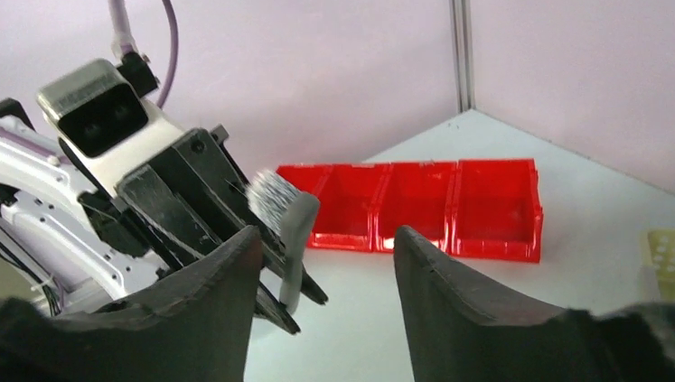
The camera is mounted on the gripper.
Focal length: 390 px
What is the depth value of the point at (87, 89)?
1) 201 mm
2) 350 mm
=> 1)
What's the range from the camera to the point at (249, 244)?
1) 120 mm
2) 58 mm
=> 1)
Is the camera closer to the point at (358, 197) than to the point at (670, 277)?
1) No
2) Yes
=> 1)
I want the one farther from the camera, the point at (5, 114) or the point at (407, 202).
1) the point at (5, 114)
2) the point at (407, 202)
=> 2)
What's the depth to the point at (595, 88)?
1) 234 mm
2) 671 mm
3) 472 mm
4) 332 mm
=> 2)
